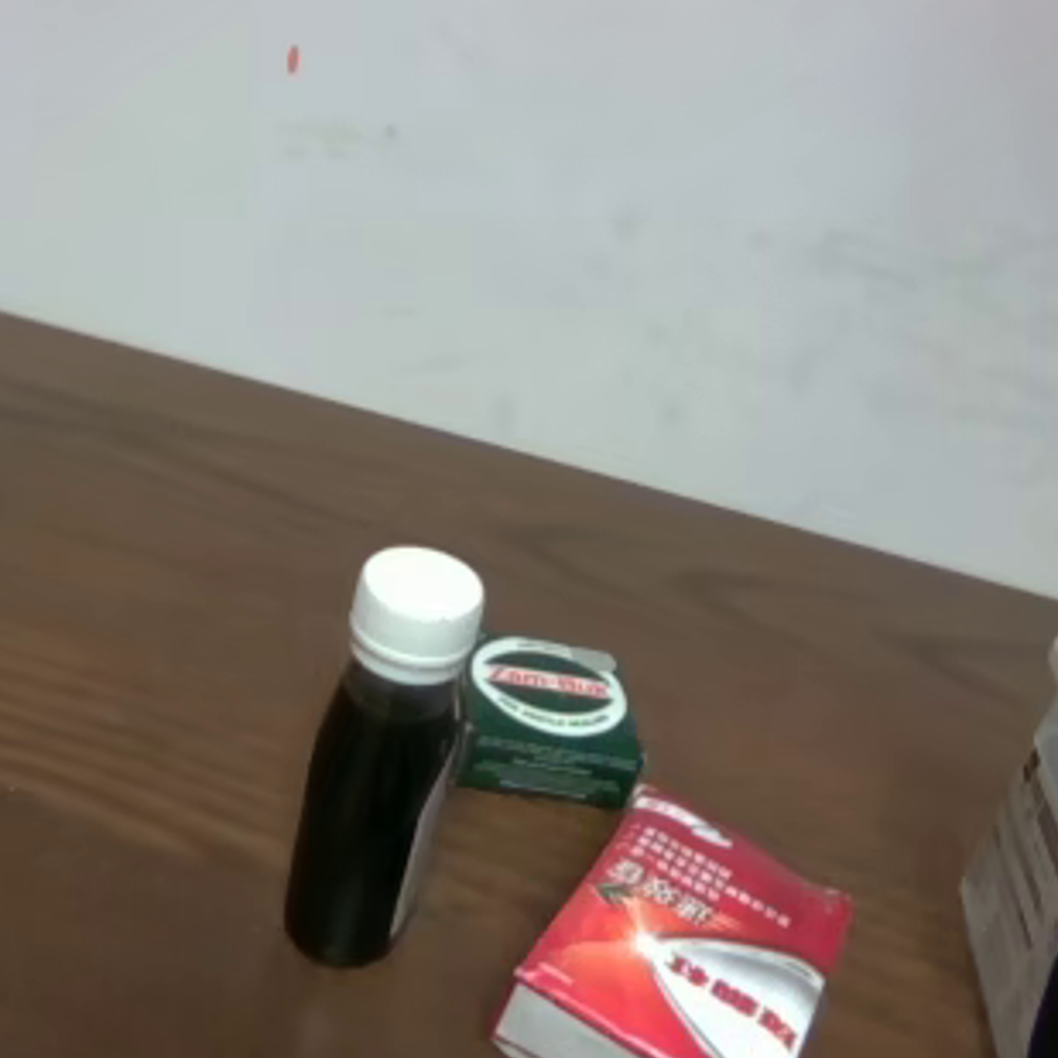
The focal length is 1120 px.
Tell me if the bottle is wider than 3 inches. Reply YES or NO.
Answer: NO
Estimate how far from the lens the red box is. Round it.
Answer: roughly 11 inches
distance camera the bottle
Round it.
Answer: roughly 10 inches
